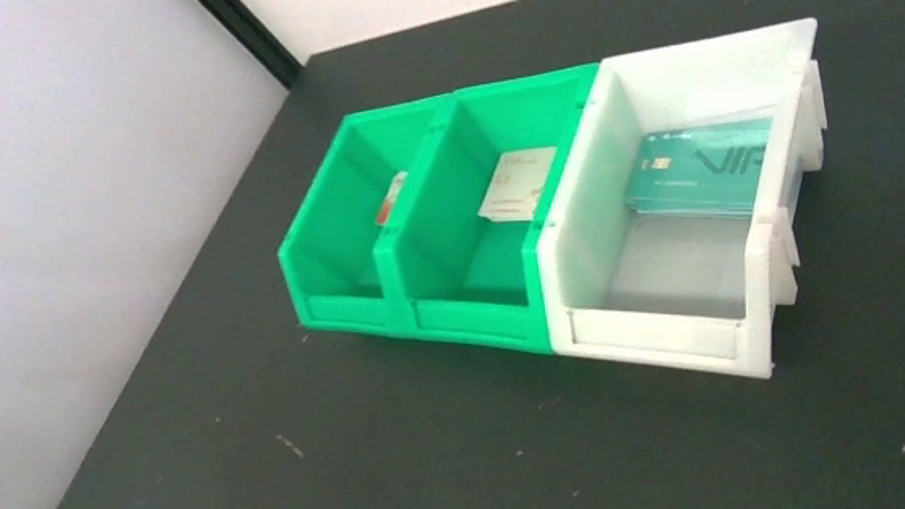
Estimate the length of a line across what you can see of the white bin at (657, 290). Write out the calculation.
Real size: about 18.5 cm
Edges: (661, 363), (699, 41)
Size in the image = sqrt((699 - 661)^2 + (363 - 41)^2) = 324 px
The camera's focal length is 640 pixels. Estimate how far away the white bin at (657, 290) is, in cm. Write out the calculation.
Depth = focal length * real size / size in the image = 640 * 18.5 / 324 = 36.5 cm
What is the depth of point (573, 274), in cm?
36.9
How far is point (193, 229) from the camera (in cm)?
82.8
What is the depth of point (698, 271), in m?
0.38
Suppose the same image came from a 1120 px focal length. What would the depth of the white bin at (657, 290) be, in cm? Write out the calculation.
Depth = focal length * real size / size in the image = 1120 * 18.5 / 324 = 64.0 cm
